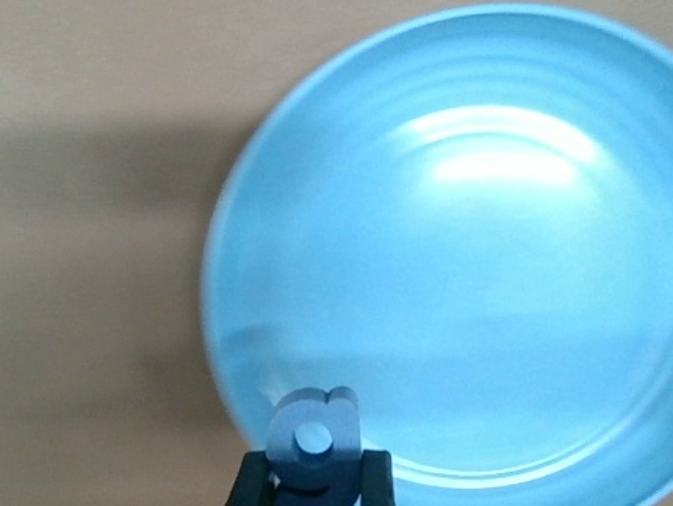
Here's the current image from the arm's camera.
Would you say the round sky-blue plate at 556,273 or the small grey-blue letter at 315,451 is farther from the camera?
round sky-blue plate
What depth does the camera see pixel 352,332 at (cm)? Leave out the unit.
22.8
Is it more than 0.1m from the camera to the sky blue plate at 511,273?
yes
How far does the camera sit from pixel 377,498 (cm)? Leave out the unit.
13.2
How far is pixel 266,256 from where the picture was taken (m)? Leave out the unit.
0.217
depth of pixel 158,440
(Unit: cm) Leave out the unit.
24.5
